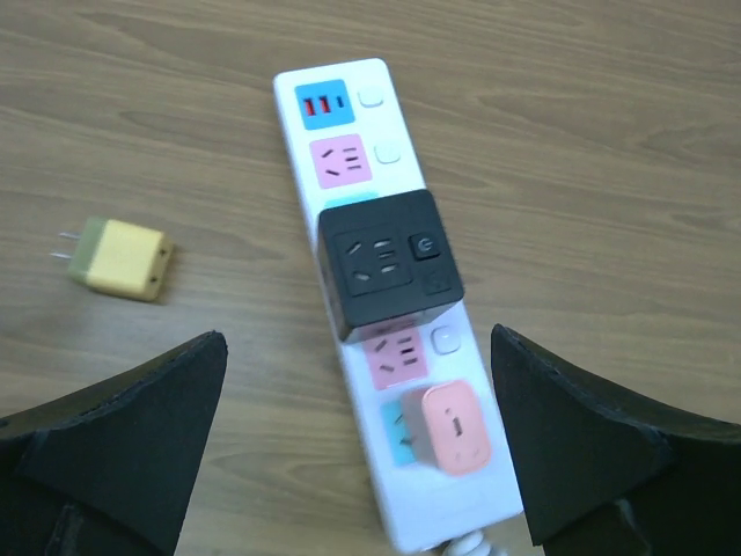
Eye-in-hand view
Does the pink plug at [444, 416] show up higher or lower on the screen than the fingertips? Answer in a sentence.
In the 2D image, the pink plug at [444, 416] appears lower than the fingertips.

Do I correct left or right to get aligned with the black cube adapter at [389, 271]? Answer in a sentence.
The lateral correction needed for the black cube adapter at [389, 271] is to the right.

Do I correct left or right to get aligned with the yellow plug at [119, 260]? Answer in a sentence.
The lateral correction needed for the yellow plug at [119, 260] is to the left.

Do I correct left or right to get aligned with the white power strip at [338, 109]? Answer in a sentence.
The lateral correction needed for the white power strip at [338, 109] is to the left.

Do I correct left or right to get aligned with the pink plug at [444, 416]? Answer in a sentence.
The lateral correction needed for the pink plug at [444, 416] is to the right.

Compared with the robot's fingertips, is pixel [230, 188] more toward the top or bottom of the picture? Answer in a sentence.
Pixel [230, 188] is closer to the top edge than the robot's fingertips.

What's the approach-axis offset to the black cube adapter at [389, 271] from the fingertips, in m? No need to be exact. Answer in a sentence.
The approach-axis offset between the TCP and the black cube adapter at [389, 271] is 0.06m.

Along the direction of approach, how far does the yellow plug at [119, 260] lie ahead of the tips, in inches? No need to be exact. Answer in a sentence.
Moving straight along its axis, the tool tip reaches the level of the yellow plug at [119, 260] after 4in.

